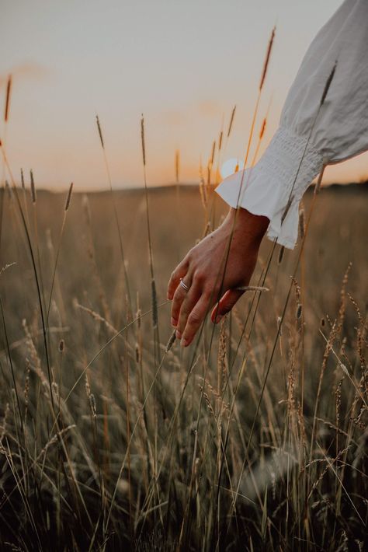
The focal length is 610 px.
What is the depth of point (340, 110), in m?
0.666
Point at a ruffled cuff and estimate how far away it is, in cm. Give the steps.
Pixel: (276, 184)
Opposite edges: (267, 234), (300, 136)
Apparent size = √((300 - 267)² + (234 - 136)²) = 103 px
Actual size ≈ 11.8 cm
Distance from the camera = focal length · actual size / apparent size = 610 · 11.8 / 103 = 69.9 cm
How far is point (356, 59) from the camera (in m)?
0.649
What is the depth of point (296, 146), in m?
0.703
